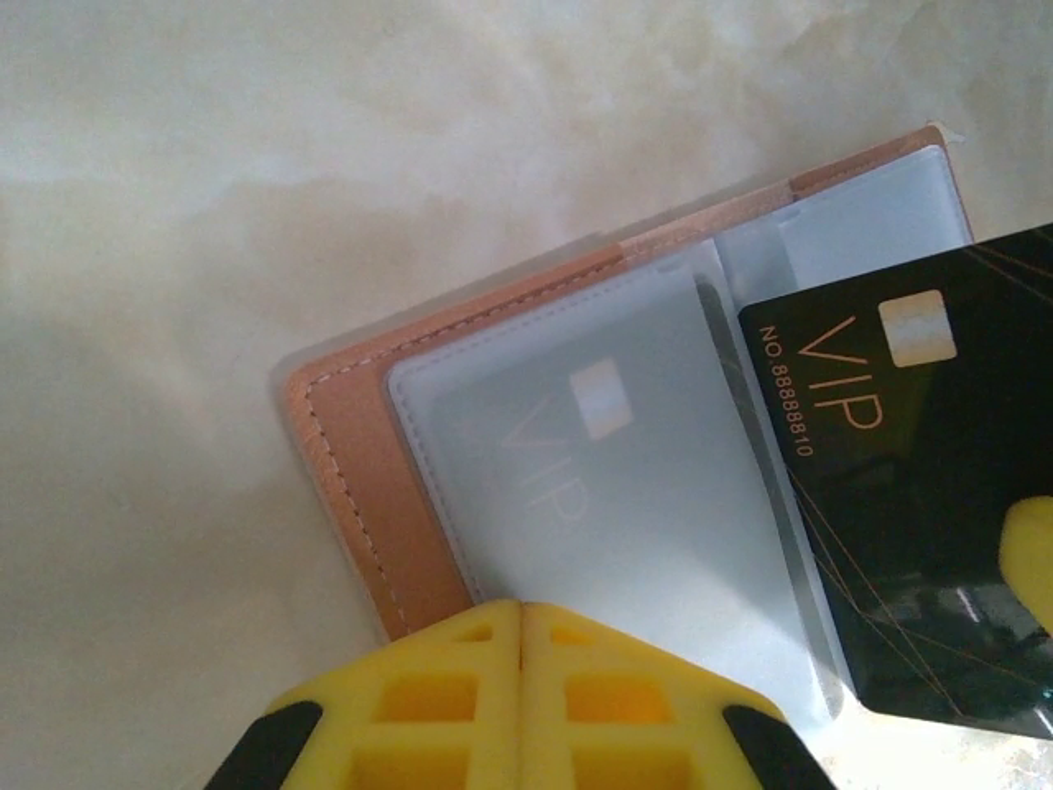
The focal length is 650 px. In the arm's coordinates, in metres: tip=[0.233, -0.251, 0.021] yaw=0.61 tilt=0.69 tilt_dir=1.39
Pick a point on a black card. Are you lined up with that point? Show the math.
Black card: at (922, 494)
Going straight down, the gripper lands at: (493, 619)
Gap right in the picture ≈ 0.061 m
Gap up in the picture ≈ 0.019 m
Picture right, in the arm's axes = (cos(yaw), sin(yaw)) = (cos(0.61), sin(0.61)) = (0.820, 0.573)
Picture up, in the arm's axes = (-sin(yaw), cos(yaw)) = (-0.573, 0.820)
Move = gap right × picture right + gap up × picture up = 0.061 × (0.820, 0.573) + 0.019 × (-0.573, 0.820) = (0.039, 0.051) m
Target = tip + move = (0.233, -0.251) + (0.039, 0.051) = (0.272, -0.200) m
Length of the move = √(0.039² + 0.051²) = 0.064 m
Lined up (within 0.02 m)? 0.064 ≥ 0.02, so no
